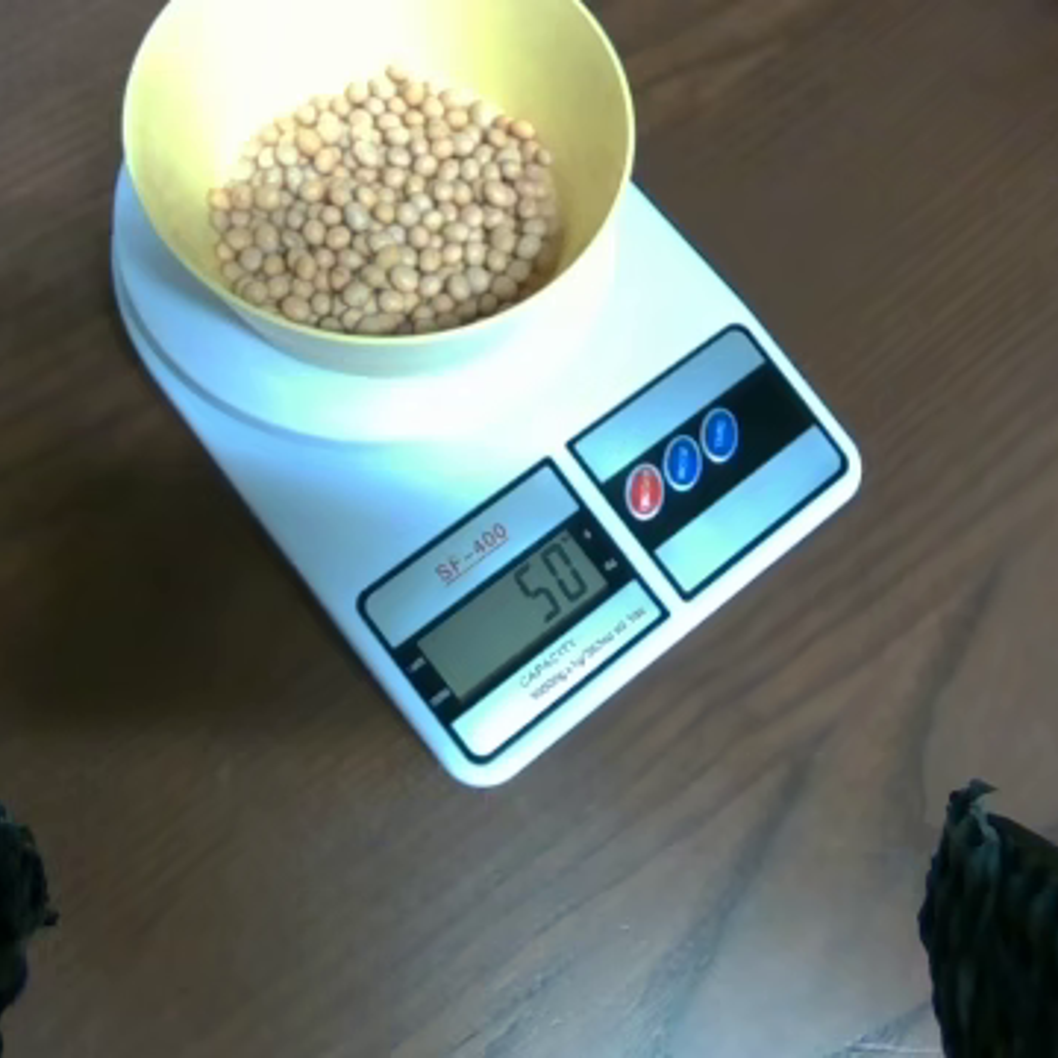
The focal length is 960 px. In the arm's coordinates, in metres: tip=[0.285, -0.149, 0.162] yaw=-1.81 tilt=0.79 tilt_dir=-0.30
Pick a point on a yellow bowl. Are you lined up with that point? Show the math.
Yellow bowl: at (239, 57)
Going straight down, the gripper lands at: (445, 861)
Error right in the image ≈ -0.060 m
Error up in the image ≈ 0.196 m
Image right, in the arm's axes = (cos(yaw), sin(yaw)) = (cos(-1.81), sin(-1.81)) = (-0.237, -0.972)
Image up, in the arm's axes = (-sin(yaw), cos(yaw)) = (0.972, -0.237)
Move = error right × image right + error up × image up = -0.060 × (-0.237, -0.972) + 0.196 × (0.972, -0.237) = (0.205, 0.012) m
Goal = tip + move = (0.285, -0.149) + (0.205, 0.012) = (0.490, -0.137) m
Distance to move = √(0.205² + 0.012²) = 0.205 m
Lined up (within 0.02 m)? 0.205 ≥ 0.02, so no
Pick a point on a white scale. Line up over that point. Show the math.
White scale: at (521, 504)
Going straight down, the gripper lands at: (445, 861)
Error right in the image ≈ 0.018 m
Error up in the image ≈ 0.093 m
Image right, in the arm's axes = (cos(yaw), sin(yaw)) = (cos(-1.81), sin(-1.81)) = (-0.237, -0.972)
Image up, in the arm's axes = (-sin(yaw), cos(yaw)) = (0.972, -0.237)
Move = error right × image right + error up × image up = 0.018 × (-0.237, -0.972) + 0.093 × (0.972, -0.237) = (0.086, -0.040) m
Goal = tip + move = (0.285, -0.149) + (0.086, -0.040) = (0.371, -0.189) m
Distance to move = √(0.086² + (-0.040)²) = 0.095 m
Lined up to begin with (within 0.02 m)? 0.095 ≥ 0.02, so no
